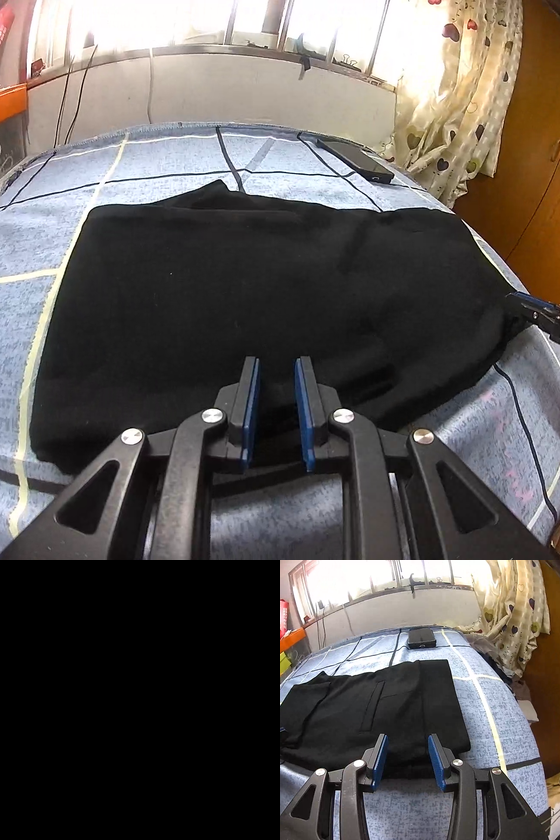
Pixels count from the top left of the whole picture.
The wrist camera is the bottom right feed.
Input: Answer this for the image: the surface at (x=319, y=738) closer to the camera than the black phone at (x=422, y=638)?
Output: Yes.
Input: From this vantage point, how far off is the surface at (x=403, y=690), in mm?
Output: 174 mm.
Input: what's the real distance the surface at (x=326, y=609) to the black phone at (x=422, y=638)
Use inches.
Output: 26.2 in.
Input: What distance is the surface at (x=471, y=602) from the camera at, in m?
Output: 0.517 m.
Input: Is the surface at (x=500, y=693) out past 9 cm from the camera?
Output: Yes.
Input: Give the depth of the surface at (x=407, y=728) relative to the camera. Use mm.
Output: 135 mm.
